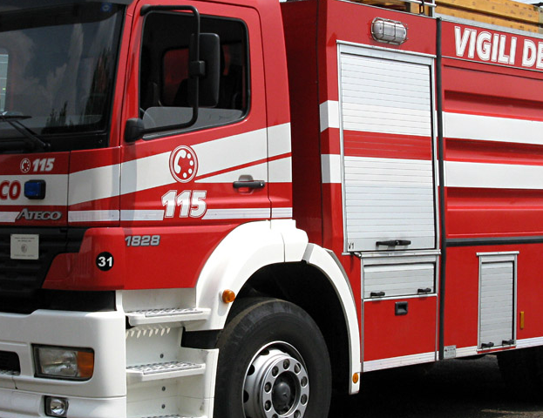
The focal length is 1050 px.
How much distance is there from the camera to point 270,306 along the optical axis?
241 inches

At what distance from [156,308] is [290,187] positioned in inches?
50.6

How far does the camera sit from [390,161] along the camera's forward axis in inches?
279

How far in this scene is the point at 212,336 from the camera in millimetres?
5728

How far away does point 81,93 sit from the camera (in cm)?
548

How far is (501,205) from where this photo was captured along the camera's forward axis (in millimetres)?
8020

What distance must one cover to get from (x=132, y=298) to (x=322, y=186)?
1.64 metres

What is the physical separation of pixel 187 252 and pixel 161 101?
2.71ft

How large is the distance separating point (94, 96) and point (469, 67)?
338cm

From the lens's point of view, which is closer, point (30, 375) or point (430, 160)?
point (30, 375)

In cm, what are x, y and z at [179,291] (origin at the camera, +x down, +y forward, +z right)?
(45, 569, -50)

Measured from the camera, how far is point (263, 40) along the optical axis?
6.28 m

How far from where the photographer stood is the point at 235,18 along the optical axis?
20.2 ft

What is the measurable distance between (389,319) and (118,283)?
2316 millimetres

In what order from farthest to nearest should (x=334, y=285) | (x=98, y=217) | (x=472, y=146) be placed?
(x=472, y=146) > (x=334, y=285) > (x=98, y=217)

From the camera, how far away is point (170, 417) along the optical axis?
221 inches

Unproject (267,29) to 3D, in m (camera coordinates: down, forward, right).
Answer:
(-1.08, 6.32, -0.03)

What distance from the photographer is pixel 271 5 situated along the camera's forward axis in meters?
6.37

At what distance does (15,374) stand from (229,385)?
115 cm

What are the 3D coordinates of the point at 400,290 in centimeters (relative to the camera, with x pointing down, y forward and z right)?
(55, 707, 87)

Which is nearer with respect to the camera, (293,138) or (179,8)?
(179,8)

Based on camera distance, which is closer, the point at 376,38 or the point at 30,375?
the point at 30,375

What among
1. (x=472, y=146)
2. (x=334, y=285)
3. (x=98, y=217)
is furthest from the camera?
(x=472, y=146)
